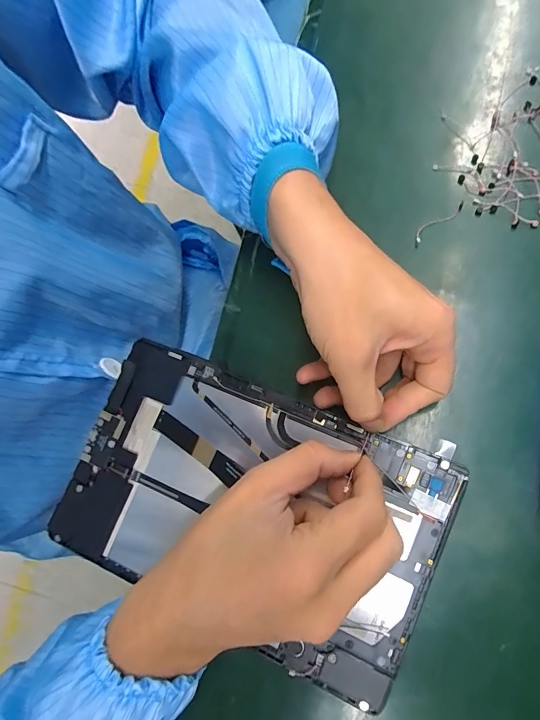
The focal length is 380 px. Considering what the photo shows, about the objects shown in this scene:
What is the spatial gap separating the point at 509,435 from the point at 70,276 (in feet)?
0.976

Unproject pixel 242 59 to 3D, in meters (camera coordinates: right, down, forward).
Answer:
(-0.011, -0.154, 0.225)

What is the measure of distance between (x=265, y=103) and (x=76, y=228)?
5.84 inches

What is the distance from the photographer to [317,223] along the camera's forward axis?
20.3cm

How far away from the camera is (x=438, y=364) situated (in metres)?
0.208

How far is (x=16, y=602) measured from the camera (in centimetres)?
103.5

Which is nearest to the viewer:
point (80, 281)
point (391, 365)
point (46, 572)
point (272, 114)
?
point (272, 114)

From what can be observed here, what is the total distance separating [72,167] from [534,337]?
0.312m

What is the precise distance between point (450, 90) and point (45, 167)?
285mm

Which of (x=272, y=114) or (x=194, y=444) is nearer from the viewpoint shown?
(x=272, y=114)

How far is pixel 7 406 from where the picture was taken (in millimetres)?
243

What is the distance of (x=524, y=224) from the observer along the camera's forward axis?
261 millimetres

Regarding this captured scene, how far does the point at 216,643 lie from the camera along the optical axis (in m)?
0.171

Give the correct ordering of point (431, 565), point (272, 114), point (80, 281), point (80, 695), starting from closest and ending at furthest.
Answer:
point (80, 695), point (431, 565), point (272, 114), point (80, 281)

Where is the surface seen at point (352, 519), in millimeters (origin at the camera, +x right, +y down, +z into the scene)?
(38, 72, 160)

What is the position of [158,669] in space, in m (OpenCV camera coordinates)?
(-0.054, 0.155, 0.183)

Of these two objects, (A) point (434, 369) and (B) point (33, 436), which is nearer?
(A) point (434, 369)

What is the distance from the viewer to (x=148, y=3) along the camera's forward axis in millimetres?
266

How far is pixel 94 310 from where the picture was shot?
29.2cm

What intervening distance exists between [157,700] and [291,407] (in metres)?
0.169

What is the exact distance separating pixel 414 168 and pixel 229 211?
0.149 m

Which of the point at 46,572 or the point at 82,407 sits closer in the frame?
the point at 82,407

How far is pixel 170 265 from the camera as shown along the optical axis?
0.374 metres
